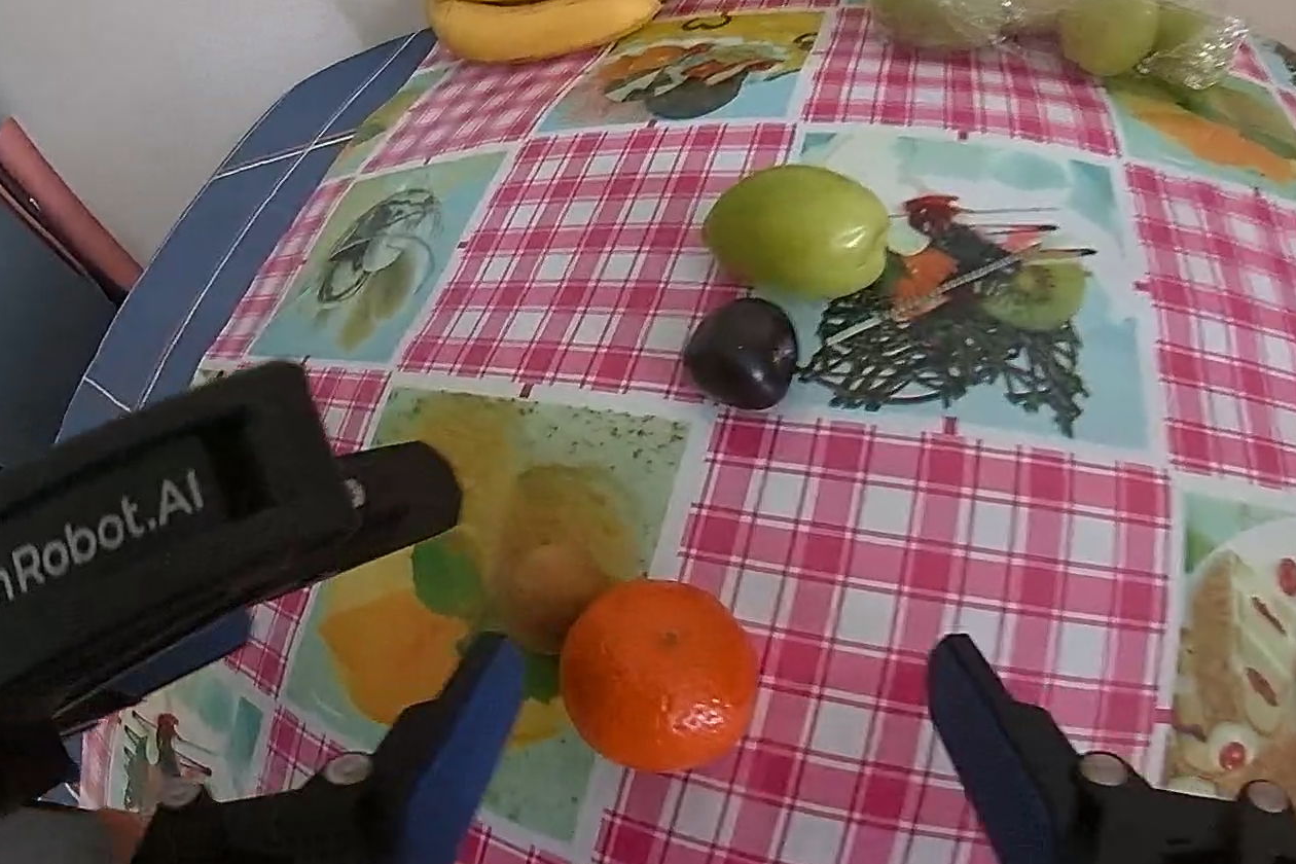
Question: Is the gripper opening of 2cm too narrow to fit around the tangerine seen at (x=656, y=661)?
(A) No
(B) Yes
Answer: (B)

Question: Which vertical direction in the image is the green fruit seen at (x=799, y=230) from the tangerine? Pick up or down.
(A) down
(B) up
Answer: (B)

